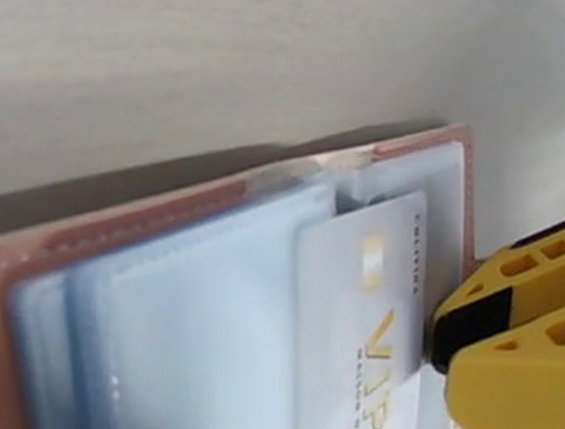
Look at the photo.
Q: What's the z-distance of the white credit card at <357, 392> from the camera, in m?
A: 0.136 m
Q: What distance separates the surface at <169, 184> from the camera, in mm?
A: 107 mm
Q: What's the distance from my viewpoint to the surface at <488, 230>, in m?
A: 0.228 m
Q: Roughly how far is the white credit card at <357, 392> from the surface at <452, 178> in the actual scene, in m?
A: 0.063 m
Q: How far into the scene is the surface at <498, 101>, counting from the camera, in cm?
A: 22.9 cm
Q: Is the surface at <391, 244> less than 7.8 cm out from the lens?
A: no
